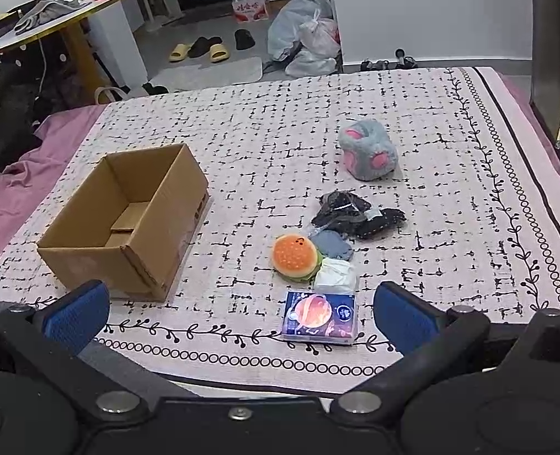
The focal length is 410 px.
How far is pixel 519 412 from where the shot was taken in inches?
2.04

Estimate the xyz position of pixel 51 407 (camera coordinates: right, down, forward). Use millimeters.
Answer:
(-33, 28, 51)

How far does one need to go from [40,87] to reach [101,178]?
1233mm

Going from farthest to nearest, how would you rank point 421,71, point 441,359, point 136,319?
point 421,71, point 136,319, point 441,359

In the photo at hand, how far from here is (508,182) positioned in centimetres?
50.2

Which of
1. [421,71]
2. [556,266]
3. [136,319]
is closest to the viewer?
[556,266]

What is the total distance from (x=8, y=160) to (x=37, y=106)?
227mm

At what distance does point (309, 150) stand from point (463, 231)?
0.284 metres

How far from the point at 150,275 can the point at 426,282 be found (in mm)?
300

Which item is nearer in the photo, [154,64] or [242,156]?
[242,156]

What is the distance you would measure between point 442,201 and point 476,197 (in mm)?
48

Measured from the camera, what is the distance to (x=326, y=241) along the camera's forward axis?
19.09 inches

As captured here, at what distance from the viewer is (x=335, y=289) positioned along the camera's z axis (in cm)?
42.7

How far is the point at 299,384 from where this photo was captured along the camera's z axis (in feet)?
1.243

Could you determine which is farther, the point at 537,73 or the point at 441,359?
the point at 537,73

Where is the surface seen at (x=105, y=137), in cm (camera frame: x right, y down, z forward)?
(-37.8, -19.2, 82.0)

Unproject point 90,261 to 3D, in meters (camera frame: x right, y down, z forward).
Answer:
(-0.208, 0.042, 0.423)

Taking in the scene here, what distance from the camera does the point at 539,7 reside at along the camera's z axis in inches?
24.40

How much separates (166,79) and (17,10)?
0.947 meters

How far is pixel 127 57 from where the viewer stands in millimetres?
1942

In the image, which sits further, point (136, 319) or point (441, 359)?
point (136, 319)

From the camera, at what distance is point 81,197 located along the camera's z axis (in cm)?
52.5

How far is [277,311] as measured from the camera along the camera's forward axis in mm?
436
